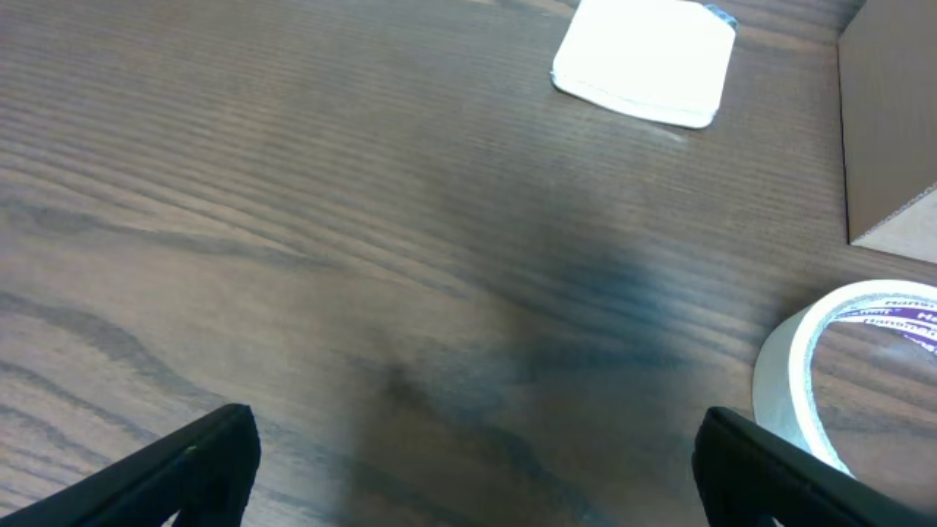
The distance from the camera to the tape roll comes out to 17.0cm.
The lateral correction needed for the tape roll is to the right.
